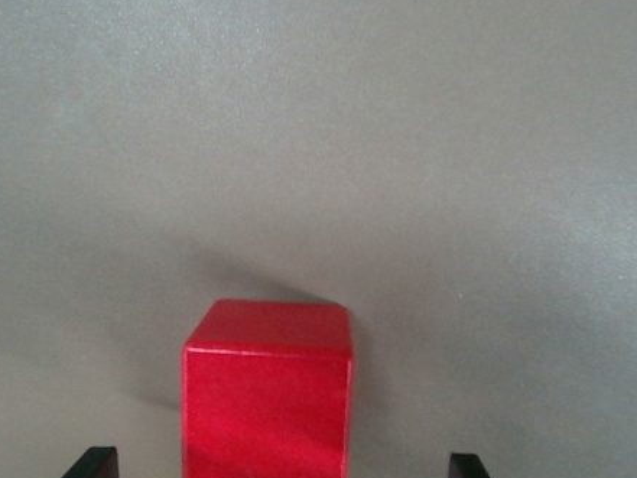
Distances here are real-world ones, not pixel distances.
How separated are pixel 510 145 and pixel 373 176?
0.157 feet

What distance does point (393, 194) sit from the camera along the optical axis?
0.197 metres

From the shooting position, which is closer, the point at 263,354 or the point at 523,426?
the point at 263,354

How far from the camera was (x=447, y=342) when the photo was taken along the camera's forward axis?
0.204 m

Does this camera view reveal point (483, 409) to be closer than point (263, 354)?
No

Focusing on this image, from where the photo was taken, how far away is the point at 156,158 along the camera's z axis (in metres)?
0.197

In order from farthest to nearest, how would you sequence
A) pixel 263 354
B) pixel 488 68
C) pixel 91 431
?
1. pixel 91 431
2. pixel 488 68
3. pixel 263 354

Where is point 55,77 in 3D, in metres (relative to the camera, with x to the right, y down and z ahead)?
(-0.090, -0.055, 0.193)

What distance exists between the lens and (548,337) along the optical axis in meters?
0.203

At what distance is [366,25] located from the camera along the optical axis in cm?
18.9

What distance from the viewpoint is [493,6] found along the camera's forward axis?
187 mm

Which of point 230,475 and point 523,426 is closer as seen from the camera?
point 230,475

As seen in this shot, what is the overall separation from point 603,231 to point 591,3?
0.249 ft

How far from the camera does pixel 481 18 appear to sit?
0.188m

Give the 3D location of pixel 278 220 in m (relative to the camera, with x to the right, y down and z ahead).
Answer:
(-0.014, -0.006, 0.199)

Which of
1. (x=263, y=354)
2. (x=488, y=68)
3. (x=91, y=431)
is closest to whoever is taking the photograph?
(x=263, y=354)

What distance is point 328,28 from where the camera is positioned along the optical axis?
0.189 m

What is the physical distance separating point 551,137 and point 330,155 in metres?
0.076

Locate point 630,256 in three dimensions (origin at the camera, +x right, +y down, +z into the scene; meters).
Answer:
(0.111, 0.006, 0.198)

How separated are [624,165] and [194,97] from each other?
0.150 metres

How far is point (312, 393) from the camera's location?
153 mm

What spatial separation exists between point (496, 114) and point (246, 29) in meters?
0.088

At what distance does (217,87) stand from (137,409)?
123 millimetres
